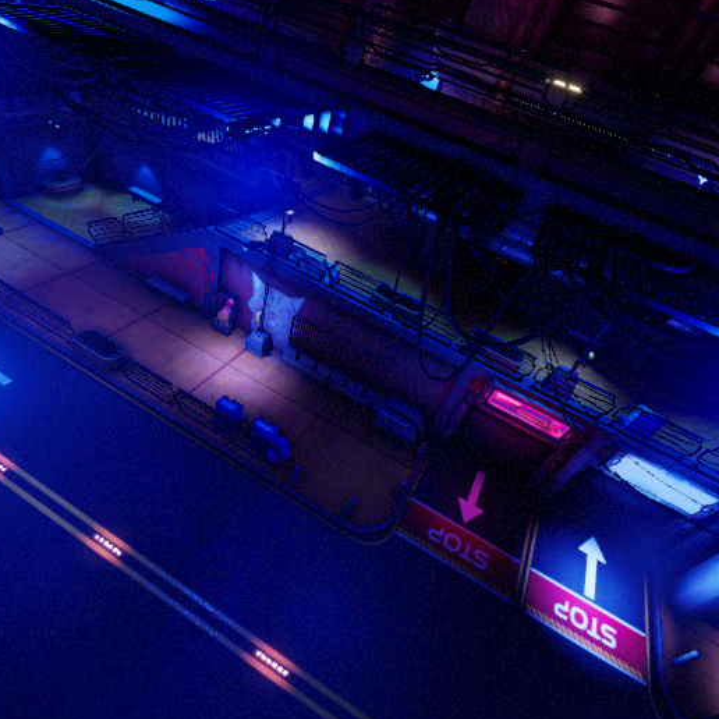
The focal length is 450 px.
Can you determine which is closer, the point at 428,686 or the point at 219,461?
the point at 428,686

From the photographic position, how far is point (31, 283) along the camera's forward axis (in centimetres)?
2114

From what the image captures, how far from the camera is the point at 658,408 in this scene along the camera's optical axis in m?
19.1

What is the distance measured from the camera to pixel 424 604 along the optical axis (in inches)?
582

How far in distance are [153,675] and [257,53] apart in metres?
15.0

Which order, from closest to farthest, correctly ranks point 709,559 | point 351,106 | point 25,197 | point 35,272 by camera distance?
point 351,106, point 709,559, point 35,272, point 25,197

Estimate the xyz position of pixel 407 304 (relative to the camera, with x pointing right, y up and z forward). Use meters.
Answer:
(1.94, 2.22, 18.59)

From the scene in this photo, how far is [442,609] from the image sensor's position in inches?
583

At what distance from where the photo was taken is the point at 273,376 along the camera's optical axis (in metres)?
20.7

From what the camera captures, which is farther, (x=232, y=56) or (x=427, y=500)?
(x=427, y=500)

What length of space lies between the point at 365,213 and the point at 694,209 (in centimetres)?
2115

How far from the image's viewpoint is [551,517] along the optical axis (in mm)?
19048

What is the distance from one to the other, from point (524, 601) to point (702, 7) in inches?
789

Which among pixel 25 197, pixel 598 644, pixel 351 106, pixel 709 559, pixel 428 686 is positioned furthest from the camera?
pixel 25 197

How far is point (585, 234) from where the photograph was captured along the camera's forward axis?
7072 millimetres

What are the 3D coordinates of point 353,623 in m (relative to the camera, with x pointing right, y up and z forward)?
(-0.21, -8.37, 13.69)

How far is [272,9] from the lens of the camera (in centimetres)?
2737

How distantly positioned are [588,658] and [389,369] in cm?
1237

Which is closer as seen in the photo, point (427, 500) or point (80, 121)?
point (427, 500)

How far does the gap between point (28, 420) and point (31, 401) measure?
917mm

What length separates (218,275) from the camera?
21.1 meters

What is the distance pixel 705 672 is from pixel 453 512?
974cm

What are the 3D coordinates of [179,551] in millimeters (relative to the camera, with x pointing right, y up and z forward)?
(-5863, -6226, 13896)
